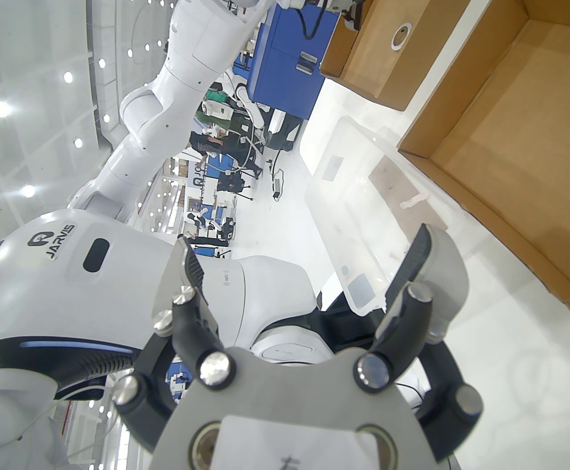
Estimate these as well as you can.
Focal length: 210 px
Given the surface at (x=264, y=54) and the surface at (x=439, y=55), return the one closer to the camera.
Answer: The surface at (x=439, y=55)
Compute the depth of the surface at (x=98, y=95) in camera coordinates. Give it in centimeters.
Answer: 386.1 cm
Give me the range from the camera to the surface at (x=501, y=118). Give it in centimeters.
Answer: 24.9 cm
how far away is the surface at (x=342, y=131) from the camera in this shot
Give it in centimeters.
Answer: 41.4 cm
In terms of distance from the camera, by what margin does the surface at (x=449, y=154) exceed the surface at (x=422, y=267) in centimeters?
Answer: 21.8 cm
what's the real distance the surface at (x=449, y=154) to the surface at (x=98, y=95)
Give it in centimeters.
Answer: 595.9 cm
